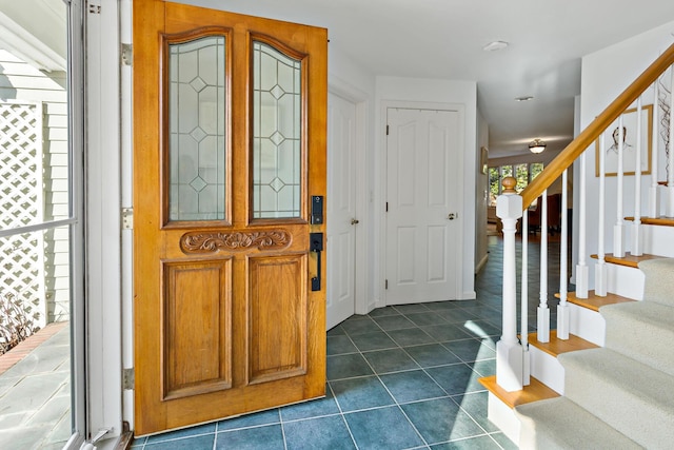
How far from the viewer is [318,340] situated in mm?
2225

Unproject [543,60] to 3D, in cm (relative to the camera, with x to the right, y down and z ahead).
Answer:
(198, -157, 375)

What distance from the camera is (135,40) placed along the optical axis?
180 centimetres

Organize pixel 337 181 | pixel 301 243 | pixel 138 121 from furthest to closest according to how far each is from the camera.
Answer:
pixel 337 181 → pixel 301 243 → pixel 138 121

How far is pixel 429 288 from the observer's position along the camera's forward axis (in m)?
4.39

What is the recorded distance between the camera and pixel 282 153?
7.02ft

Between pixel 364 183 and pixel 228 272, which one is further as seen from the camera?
pixel 364 183

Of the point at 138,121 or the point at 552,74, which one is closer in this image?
the point at 138,121

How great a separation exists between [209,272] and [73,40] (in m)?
1.16

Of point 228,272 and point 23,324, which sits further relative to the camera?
point 228,272

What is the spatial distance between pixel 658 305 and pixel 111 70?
111 inches

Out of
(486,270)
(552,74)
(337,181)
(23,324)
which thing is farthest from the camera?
(486,270)

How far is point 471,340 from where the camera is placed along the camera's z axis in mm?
3182

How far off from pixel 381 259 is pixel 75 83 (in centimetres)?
313

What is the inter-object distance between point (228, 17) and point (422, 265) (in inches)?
126

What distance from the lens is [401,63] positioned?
375cm

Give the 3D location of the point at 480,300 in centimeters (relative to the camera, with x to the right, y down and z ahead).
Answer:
(162, 85, 442)

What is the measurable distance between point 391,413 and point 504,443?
0.57 m

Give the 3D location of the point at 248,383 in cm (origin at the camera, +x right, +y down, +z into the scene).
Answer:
(-47, 84, 208)

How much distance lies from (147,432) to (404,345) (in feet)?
6.18

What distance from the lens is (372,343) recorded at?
10.3ft

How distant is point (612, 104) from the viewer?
206 centimetres

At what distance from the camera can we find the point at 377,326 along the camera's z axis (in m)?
3.57
